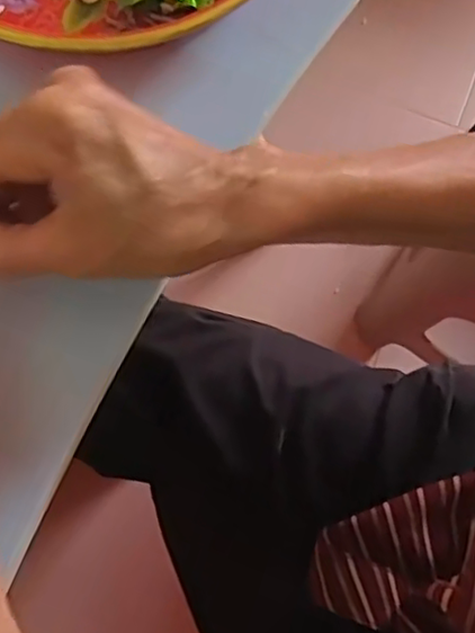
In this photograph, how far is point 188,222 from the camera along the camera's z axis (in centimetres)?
24.2

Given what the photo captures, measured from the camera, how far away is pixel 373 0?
1179 millimetres

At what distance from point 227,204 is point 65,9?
0.525ft

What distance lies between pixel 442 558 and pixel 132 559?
727 mm

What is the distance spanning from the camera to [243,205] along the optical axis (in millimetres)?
247

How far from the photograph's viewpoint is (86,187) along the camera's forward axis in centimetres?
23.1

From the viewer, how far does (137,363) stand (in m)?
0.438

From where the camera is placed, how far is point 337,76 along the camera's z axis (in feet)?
3.703

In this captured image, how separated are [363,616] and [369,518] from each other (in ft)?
0.163

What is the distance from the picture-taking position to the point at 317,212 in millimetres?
253

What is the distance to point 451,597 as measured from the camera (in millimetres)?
319

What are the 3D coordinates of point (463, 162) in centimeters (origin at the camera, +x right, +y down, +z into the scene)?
(9.0, -6.2, 27.2)

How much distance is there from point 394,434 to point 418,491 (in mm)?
39

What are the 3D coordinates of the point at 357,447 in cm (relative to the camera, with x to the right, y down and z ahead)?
(7.1, 7.7, 41.8)

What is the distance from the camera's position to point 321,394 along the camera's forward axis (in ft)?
1.432

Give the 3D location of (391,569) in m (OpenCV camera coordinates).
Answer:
(0.084, 0.137, 0.390)
